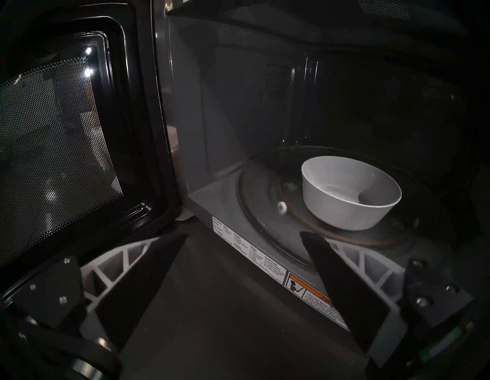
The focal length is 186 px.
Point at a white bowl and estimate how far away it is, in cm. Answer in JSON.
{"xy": [350, 191], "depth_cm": 26.1}
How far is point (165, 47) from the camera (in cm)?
17.6
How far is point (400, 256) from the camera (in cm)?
17.3
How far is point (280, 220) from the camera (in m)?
0.225
